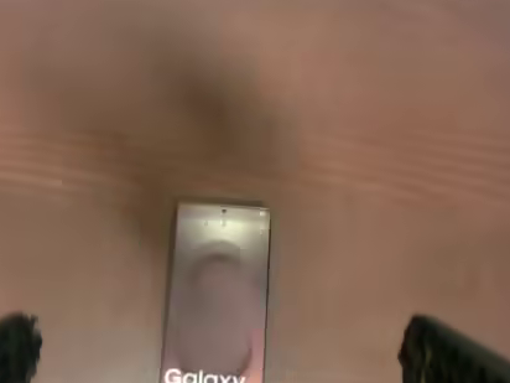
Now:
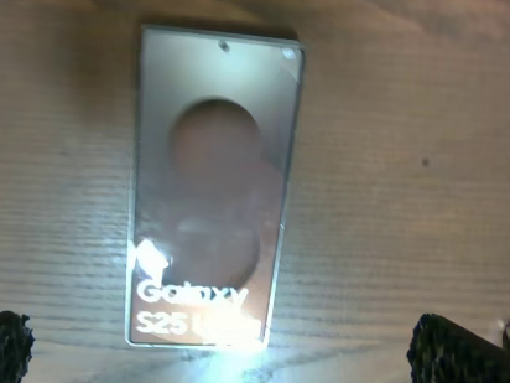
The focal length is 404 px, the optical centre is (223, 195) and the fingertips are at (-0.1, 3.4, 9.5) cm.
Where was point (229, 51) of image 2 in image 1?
[226, 213]
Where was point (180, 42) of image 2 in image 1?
[198, 210]
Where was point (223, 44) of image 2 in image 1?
[223, 209]
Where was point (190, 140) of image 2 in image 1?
[203, 278]
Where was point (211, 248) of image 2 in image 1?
[216, 347]
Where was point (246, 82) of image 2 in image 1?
[237, 232]
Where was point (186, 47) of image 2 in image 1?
[202, 212]
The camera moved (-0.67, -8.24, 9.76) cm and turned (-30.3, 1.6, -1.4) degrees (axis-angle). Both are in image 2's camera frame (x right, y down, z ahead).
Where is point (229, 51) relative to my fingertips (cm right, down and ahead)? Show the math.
In image 1: (226, 213)
Lens distortion: small
With the camera's turn undone = (226, 213) rotated by (30.3, -1.6, 1.4) degrees = (216, -18)
Disparity in y = -18 - 51 = -69 px
Pixels from centre = -18 - 195 = -213 px
Depth = (focal length × move down - pixels from centre × move ahead) / disparity = (404 × (-8.24) - (-213) × 9.76) / (-69) = (-3328.96 - (-2078.88)) / (-69) = -1250.08 / (-69) = 18.1 cm
Right of the camera = (x - centre x) × depth / focal length = (229 - 223) × 18.1 / 404 = 0.3 cm
Down from the camera = (y - centre y) × depth / focal length = (51 - 195) × 18.1 / 404 = -6.5 cm
Offset = (right, down, depth) - fingertips = (0.3, -6.5, 18.1) - (-0.1, 3.4, 9.5) = (0.4, -9.9, 8.6) cm
Between the fingers? no
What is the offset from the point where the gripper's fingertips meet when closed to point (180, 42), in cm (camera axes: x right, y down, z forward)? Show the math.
In image 1: (198, 210)
Lens distortion: small
With the camera's turn undone = (198, 210) rotated by (30.3, -1.6, 1.4) degrees = (185, -23)
Disparity in y = -23 - 42 = -65 px
Pixels from centre = -23 - 195 = -218 px
Depth = (focal length × move down - pixels from centre × move ahead) / disparity = (404 × (-8.24) - (-218) × 9.76) / (-65) = (-3328.96 - (-2127.68)) / (-65) = -1201.28 / (-65) = 18.5 cm
Right of the camera = (x - centre x) × depth / focal length = (180 - 223) × 18.5 / 404 = -2.0 cm
Down from the camera = (y - centre y) × depth / focal length = (42 - 195) × 18.5 / 404 = -7.0 cm
Offset = (right, down, depth) - fingertips = (-2.0, -7.0, 18.5) - (-0.1, 3.4, 9.5) = (-1.9, -10.4, 9.0) cm
Between the fingers? no
